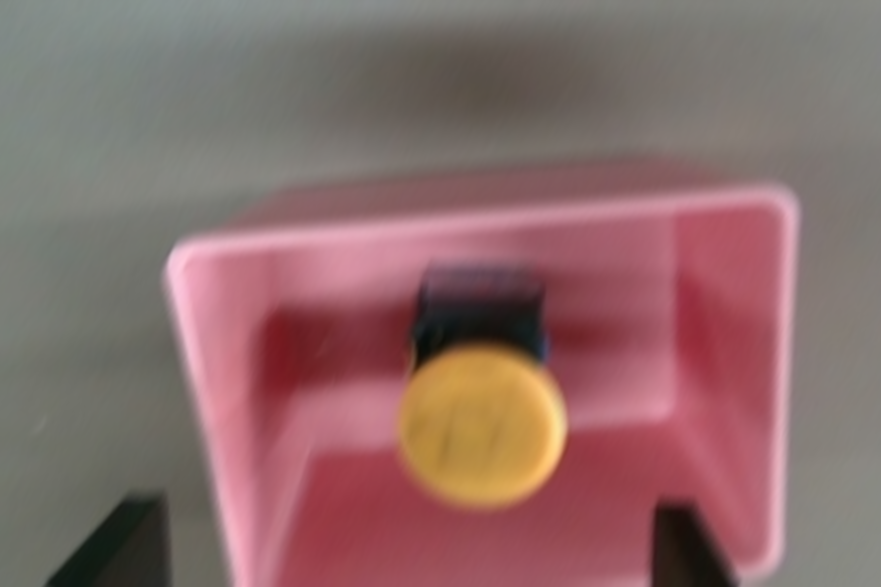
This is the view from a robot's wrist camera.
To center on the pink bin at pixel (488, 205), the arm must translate right.
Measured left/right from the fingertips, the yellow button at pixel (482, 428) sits 0.013 m right.
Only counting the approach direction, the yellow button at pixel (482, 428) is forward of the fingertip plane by 0.026 m.
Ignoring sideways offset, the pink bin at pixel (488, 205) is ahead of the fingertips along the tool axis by 0.042 m.
